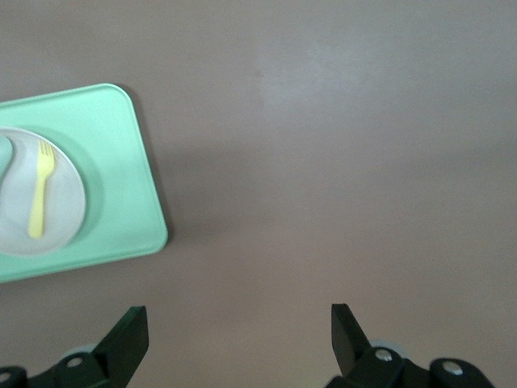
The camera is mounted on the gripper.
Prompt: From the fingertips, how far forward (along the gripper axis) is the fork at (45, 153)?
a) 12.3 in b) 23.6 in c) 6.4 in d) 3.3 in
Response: a)

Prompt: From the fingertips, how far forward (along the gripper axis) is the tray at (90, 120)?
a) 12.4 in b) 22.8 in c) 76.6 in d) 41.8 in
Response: a)

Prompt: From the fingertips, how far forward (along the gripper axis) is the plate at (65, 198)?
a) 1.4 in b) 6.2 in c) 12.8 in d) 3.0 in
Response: c)

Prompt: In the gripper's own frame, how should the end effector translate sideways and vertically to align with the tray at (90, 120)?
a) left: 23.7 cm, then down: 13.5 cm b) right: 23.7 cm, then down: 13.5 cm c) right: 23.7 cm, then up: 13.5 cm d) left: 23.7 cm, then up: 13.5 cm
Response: d)

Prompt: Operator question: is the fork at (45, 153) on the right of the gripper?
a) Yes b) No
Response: b)

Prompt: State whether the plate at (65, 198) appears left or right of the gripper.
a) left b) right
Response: a)

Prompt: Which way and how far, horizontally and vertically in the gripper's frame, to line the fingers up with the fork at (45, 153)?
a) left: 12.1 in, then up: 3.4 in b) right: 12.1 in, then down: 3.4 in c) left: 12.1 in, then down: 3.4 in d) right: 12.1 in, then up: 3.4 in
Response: a)

